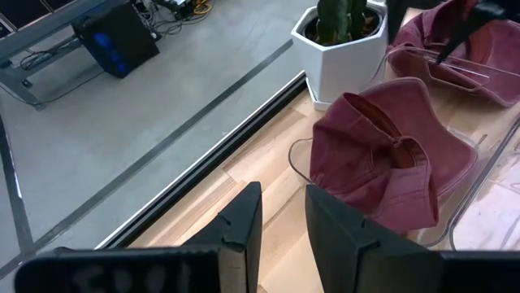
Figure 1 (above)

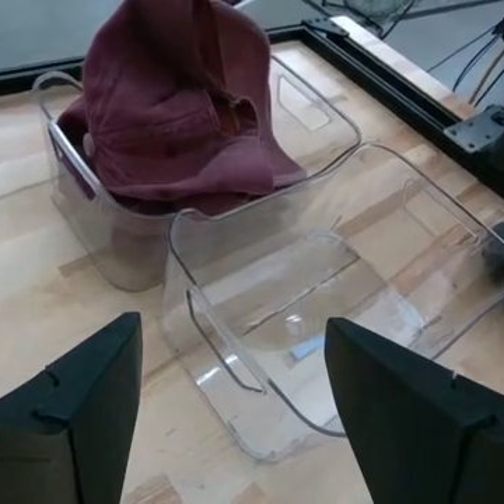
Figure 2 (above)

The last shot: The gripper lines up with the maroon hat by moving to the left.
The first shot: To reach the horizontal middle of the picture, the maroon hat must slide left.
